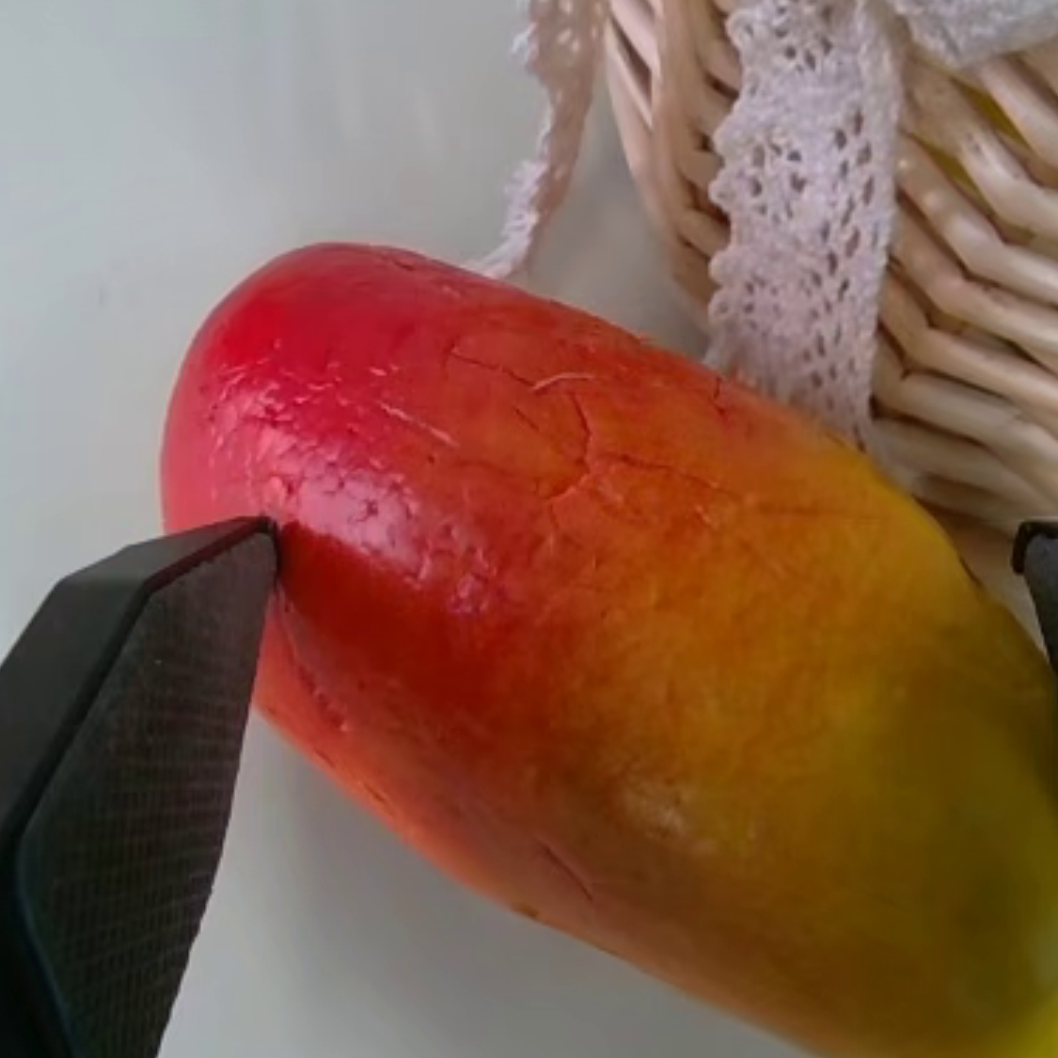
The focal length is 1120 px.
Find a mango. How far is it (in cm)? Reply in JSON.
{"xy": [624, 788], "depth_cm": 8.3}
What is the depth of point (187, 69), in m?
0.192
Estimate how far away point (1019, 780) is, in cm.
8.5
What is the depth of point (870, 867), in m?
0.081
